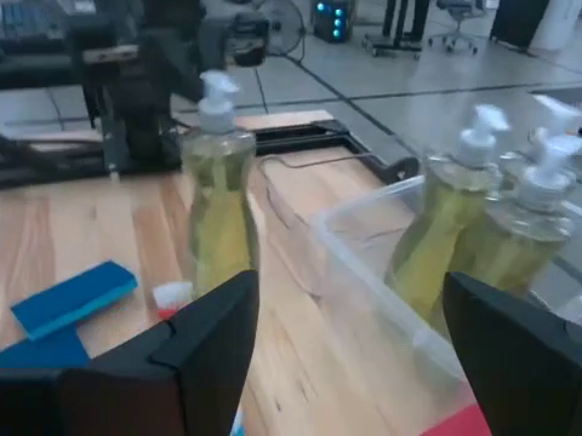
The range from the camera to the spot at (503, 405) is 7.7 cm.
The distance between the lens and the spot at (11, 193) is 59.0 cm.
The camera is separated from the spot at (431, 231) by 32.0 cm.
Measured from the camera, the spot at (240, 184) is 34.2 cm away.
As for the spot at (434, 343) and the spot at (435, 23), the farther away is the spot at (435, 23).
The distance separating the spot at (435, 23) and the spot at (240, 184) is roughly 624.7 cm.
